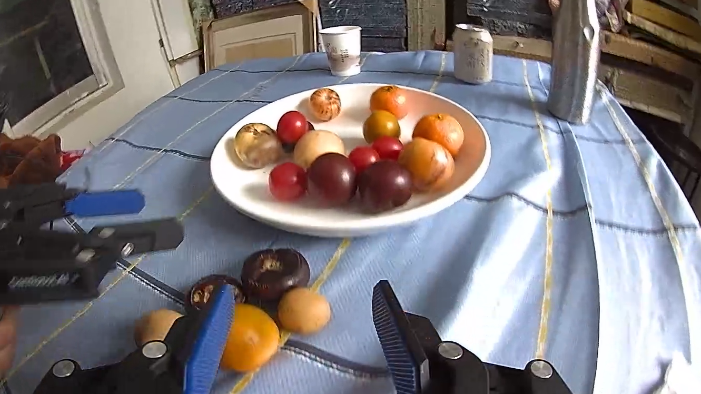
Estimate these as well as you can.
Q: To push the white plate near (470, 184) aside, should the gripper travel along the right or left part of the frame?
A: Right.
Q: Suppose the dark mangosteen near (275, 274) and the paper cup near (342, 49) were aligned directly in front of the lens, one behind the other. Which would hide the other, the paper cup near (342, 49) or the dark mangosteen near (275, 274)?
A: The dark mangosteen.
